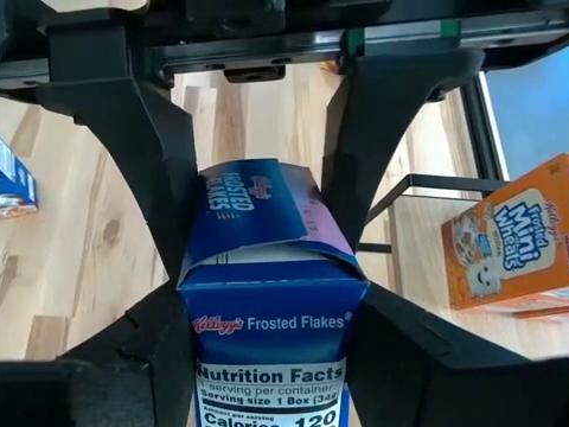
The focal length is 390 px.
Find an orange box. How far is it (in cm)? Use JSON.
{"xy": [524, 241], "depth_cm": 23.4}
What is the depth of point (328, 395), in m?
0.089
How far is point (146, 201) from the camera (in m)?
0.112
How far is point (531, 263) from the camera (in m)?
0.226
